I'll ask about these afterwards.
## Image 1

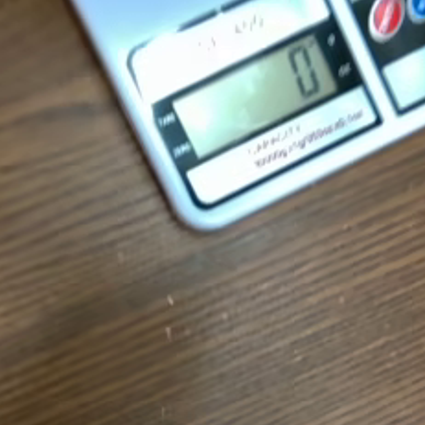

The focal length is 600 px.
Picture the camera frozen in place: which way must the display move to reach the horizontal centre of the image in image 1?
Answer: left
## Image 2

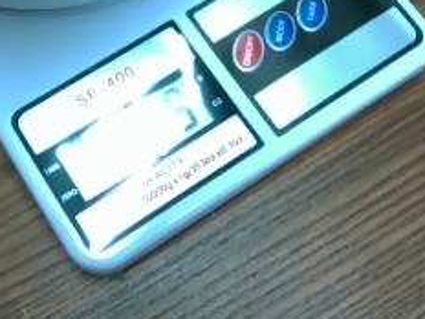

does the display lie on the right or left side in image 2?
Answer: left
